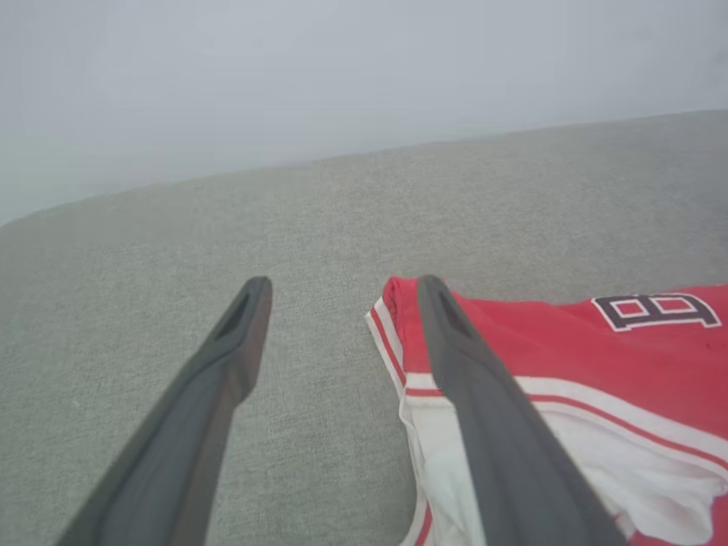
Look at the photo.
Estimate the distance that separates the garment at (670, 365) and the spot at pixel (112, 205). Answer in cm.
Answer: 49.8 cm.
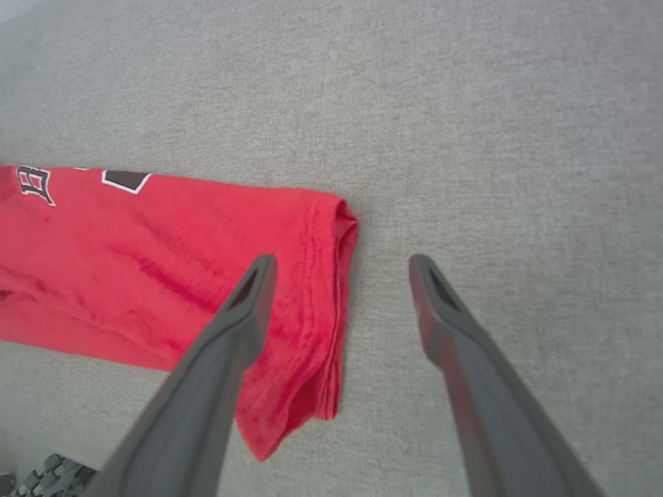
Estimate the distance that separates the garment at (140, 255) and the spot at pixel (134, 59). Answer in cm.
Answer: 17.3 cm.
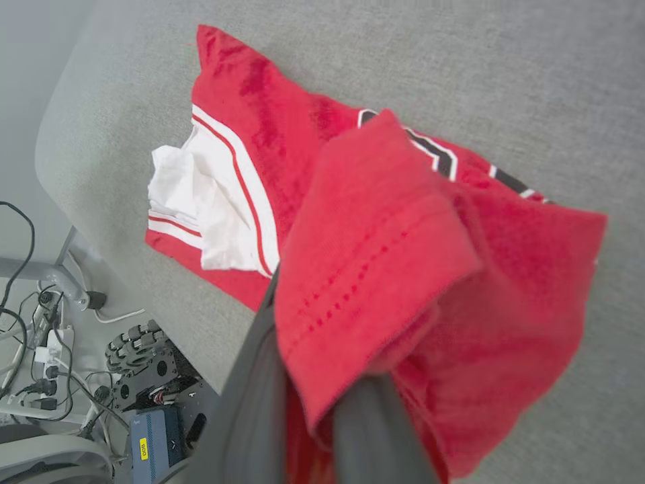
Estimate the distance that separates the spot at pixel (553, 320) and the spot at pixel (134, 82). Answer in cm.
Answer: 41.5 cm.
